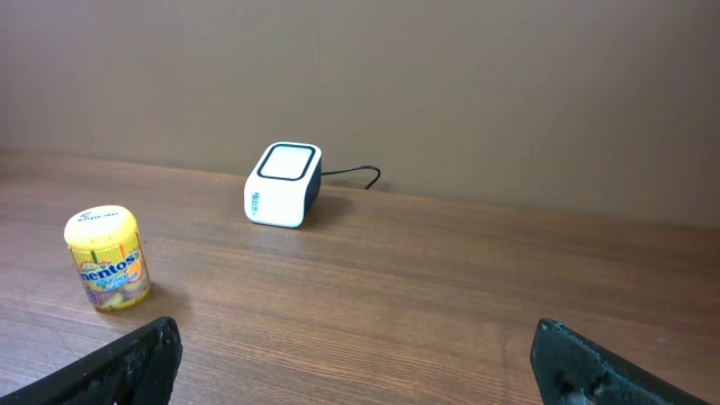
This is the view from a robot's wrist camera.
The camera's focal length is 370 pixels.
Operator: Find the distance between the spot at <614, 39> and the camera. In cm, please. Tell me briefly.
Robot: 49.5cm or so.
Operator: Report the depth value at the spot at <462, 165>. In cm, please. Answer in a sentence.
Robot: It's roughly 61.3cm from the lens.
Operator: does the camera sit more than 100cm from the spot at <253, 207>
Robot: no
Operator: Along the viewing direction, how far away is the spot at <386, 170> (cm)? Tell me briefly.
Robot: Depth: 64.6cm.
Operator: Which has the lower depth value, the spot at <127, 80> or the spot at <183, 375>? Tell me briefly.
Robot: Looks like the spot at <183, 375>.
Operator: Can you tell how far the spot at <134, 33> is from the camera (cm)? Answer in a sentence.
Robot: The depth is 64.0cm.
